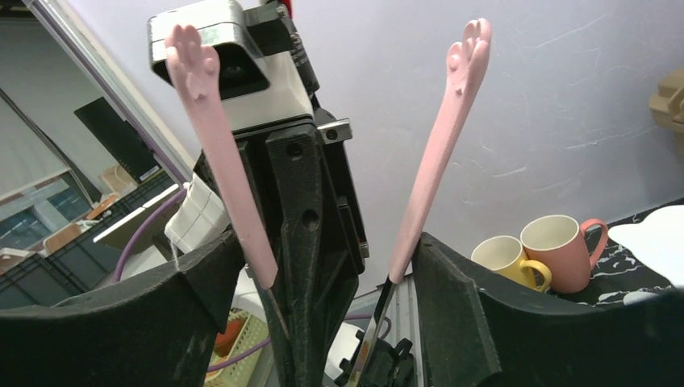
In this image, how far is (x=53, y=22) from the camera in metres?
0.59

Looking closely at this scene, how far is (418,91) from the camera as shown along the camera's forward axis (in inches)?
23.93

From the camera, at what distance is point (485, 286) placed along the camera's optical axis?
84mm

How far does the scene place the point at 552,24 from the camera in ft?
1.76

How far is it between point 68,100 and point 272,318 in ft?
11.62

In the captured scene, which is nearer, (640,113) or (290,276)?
(290,276)

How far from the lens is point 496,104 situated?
599mm

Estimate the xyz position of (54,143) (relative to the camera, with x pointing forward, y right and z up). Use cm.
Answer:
(265.8, -221.6, 41.5)

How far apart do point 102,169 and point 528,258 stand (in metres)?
3.28

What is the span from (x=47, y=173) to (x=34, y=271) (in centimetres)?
105.8

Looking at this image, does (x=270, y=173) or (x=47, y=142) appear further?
(x=47, y=142)

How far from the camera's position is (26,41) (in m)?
2.70

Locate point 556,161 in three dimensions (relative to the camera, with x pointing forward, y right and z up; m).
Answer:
(0.627, 0.387, 0.064)

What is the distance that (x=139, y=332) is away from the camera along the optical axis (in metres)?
0.07

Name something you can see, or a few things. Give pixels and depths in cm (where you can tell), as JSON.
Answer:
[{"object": "pink cup", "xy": [558, 243]}, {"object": "yellow cup", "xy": [504, 257], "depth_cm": 55.1}]

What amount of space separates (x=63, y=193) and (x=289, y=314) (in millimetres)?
3253

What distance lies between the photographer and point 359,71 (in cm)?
60.7

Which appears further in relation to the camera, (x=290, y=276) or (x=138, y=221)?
(x=138, y=221)
